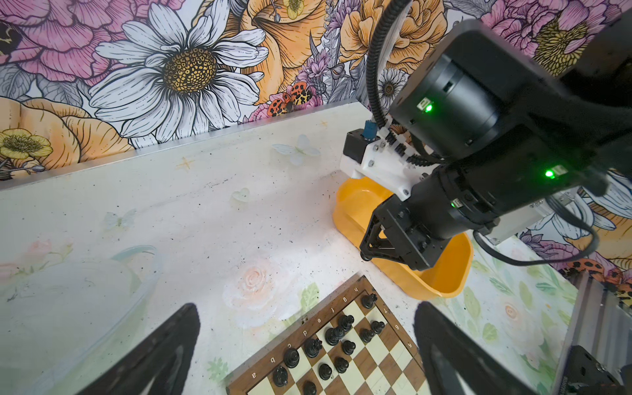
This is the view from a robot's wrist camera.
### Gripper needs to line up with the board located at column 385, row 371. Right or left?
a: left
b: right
b

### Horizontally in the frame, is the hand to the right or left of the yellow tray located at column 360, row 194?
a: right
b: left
b

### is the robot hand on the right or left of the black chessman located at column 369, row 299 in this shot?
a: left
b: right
a

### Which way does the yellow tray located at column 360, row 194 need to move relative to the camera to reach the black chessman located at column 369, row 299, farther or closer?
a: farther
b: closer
b

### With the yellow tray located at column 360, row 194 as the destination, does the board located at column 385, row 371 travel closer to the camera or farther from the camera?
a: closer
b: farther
b

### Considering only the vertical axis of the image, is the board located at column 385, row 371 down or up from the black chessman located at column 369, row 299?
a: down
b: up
a

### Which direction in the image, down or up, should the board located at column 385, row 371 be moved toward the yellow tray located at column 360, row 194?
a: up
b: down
a

